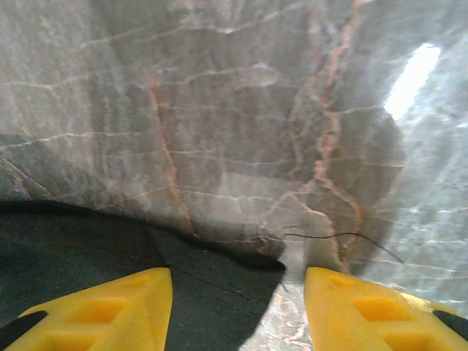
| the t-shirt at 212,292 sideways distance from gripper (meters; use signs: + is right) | -0.01 |
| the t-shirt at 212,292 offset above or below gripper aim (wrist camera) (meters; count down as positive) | +0.01 |
